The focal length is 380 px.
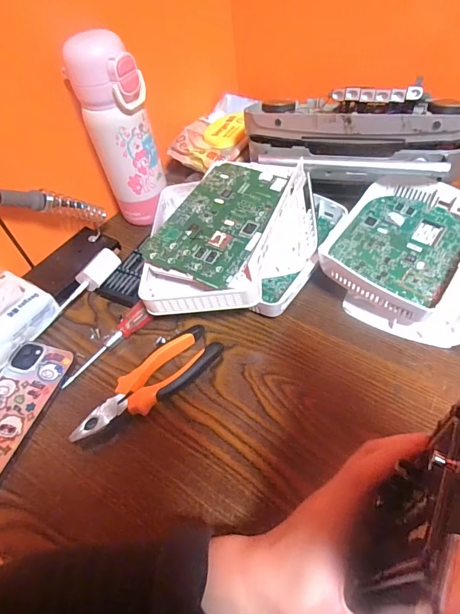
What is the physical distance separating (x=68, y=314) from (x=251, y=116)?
33.5cm

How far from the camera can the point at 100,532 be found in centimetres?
30.7

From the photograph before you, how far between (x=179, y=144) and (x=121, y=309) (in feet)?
0.87

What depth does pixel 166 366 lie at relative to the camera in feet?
1.29

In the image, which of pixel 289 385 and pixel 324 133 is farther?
pixel 324 133

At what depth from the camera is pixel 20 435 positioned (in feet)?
1.17

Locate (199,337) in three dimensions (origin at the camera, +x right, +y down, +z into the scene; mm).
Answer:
(-32, 32, 410)

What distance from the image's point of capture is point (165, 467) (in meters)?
0.33

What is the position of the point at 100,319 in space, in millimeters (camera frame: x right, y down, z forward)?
(-150, 15, 441)

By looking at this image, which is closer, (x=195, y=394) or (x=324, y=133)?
(x=195, y=394)

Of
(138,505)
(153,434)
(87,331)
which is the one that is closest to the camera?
(138,505)

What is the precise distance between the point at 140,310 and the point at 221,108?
0.40m

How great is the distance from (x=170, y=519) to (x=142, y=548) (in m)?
0.03

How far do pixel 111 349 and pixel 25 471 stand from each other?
0.14 metres

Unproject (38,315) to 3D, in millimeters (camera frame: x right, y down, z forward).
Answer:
(-212, 9, 421)

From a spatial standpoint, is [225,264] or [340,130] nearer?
[225,264]

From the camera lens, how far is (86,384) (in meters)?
0.39

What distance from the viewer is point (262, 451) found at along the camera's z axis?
330 mm

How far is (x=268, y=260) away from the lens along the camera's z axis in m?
0.43

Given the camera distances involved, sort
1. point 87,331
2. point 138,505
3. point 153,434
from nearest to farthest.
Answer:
point 138,505
point 153,434
point 87,331

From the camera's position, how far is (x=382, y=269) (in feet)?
1.29

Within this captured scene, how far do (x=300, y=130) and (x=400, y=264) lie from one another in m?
0.21

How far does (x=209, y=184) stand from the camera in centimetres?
43.4
